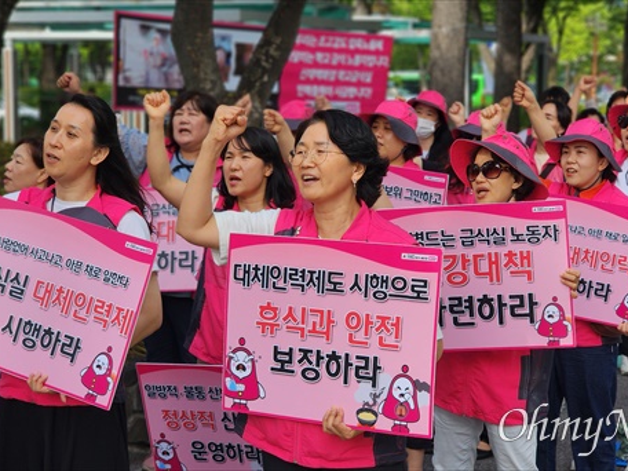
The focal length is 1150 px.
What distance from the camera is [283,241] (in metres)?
3.81

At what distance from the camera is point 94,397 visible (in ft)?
12.6

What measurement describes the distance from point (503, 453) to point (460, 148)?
1.34 metres

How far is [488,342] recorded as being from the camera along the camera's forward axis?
4.75 meters

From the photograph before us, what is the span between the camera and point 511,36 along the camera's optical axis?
57.0 ft

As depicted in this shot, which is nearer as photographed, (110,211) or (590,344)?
(110,211)

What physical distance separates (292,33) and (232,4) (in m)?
8.95

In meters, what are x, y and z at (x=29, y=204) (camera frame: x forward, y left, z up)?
(4.15, 1.02, 0.11)

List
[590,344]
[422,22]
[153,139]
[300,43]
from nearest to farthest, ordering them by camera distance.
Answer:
1. [153,139]
2. [590,344]
3. [300,43]
4. [422,22]

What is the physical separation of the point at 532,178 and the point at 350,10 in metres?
17.8

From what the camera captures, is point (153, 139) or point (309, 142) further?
point (153, 139)

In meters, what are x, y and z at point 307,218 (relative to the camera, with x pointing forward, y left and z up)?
(4.02, 0.02, 0.06)

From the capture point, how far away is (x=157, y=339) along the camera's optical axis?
6286mm

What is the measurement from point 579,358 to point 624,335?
0.81ft

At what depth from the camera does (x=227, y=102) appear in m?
10.5

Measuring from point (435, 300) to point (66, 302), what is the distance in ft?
4.14

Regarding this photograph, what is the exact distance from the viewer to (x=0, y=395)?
161 inches

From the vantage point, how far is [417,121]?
754 centimetres

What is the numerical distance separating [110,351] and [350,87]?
13.5 m

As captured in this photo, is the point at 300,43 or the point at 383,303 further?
the point at 300,43

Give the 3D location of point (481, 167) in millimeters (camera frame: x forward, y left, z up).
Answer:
(4988, -724, 295)

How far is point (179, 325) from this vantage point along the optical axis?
249 inches

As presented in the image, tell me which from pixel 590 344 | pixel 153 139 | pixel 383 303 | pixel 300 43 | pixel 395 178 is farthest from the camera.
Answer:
pixel 300 43
